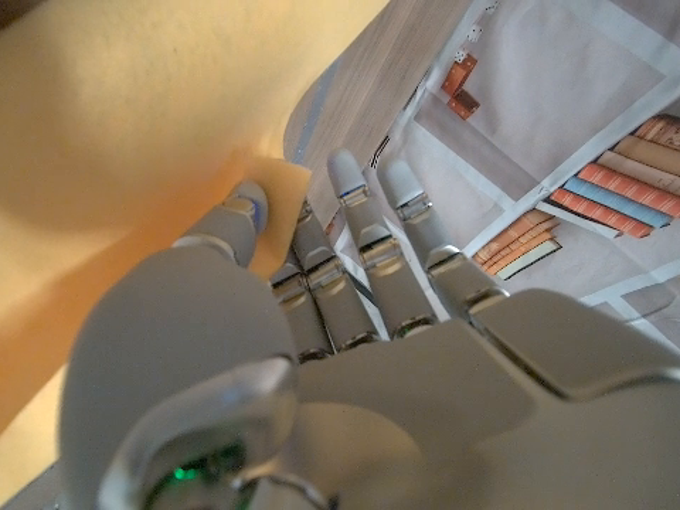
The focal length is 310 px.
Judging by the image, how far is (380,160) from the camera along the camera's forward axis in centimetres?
57.6

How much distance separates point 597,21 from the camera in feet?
1.149

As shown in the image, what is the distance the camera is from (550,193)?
45.8 centimetres

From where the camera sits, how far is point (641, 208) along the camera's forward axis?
0.415 m

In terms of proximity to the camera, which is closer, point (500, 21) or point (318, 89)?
point (318, 89)

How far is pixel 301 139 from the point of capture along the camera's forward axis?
0.885ft

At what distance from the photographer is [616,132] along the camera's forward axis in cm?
38.8

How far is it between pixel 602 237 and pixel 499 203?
12.1 cm

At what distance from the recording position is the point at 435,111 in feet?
1.564

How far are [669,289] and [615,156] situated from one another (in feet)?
0.574

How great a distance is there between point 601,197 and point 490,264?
0.167 meters

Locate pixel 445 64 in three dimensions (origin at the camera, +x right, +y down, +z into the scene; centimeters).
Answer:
(13.2, -22.7, 43.8)

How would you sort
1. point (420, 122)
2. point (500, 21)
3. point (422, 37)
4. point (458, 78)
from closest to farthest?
point (422, 37) < point (500, 21) < point (458, 78) < point (420, 122)

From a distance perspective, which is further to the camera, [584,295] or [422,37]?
[584,295]

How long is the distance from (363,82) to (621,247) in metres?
0.384

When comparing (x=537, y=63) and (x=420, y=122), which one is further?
(x=420, y=122)

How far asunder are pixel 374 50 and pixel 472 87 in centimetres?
22.4

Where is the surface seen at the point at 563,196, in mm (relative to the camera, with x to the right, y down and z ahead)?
(280, -69, 452)

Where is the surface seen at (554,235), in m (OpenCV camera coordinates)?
(0.292, -0.024, 0.486)

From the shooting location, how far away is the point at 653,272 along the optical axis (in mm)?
445

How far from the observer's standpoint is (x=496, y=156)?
18.44 inches

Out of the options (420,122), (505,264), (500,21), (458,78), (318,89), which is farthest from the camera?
(505,264)

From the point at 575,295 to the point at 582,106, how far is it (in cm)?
25.2
